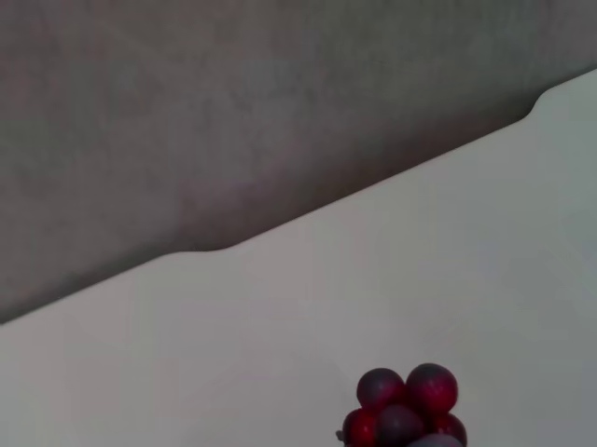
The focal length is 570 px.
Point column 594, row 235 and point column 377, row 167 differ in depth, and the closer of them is point column 594, row 235.
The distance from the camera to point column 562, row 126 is 53.0 centimetres.
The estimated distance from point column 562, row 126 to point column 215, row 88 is 32.7 centimetres.
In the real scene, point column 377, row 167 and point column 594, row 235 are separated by 19.7 centimetres, point to point.
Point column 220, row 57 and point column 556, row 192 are 29.0 centimetres apart.
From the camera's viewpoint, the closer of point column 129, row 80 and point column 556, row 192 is point column 129, row 80.
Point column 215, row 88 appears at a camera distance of 41.9 centimetres.
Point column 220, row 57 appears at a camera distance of 40.6 centimetres.
